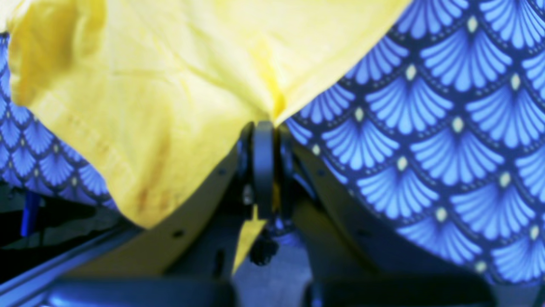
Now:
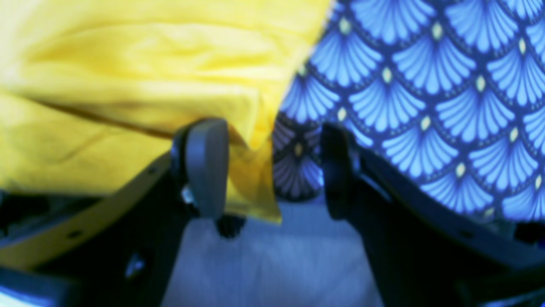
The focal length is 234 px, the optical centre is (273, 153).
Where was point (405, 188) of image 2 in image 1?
on the gripper
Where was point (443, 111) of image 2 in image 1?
moved
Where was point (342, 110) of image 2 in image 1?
[504, 176]
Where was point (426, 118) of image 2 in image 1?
moved
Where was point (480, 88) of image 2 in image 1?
moved
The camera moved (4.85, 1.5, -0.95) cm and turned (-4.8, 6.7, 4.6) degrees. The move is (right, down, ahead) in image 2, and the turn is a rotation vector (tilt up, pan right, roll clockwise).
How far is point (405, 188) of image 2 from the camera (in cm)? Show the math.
Same point in image 1: it moves with the camera, so can't triangulate
Depth ≈ 6.9 cm
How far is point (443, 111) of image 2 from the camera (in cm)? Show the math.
Same point in image 1: it moved, so can't triangulate
Depth ≈ 10.8 cm
